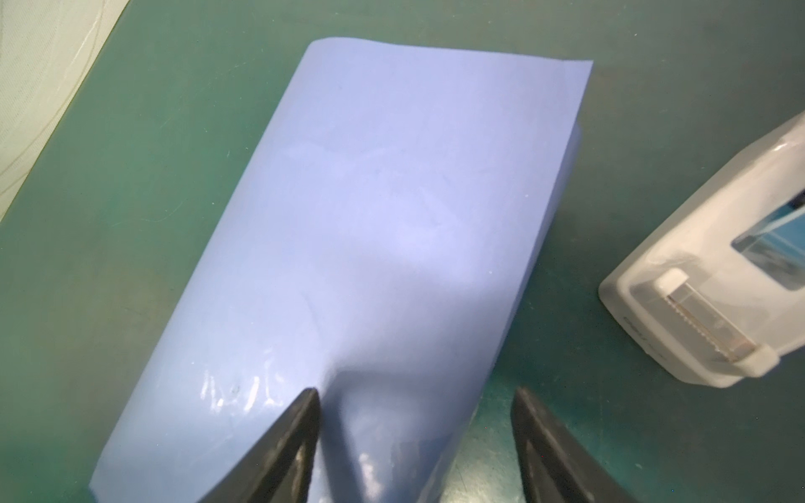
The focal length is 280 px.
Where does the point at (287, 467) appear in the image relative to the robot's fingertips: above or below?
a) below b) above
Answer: a)
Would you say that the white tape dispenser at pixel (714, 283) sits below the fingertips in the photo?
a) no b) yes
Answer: a)
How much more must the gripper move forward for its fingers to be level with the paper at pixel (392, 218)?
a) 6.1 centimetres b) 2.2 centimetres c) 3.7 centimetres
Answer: c)
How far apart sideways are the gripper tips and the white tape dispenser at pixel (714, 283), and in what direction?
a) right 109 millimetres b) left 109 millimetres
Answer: a)
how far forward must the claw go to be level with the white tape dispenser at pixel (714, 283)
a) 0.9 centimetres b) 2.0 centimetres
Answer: b)
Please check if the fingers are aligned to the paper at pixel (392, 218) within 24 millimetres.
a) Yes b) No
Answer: b)
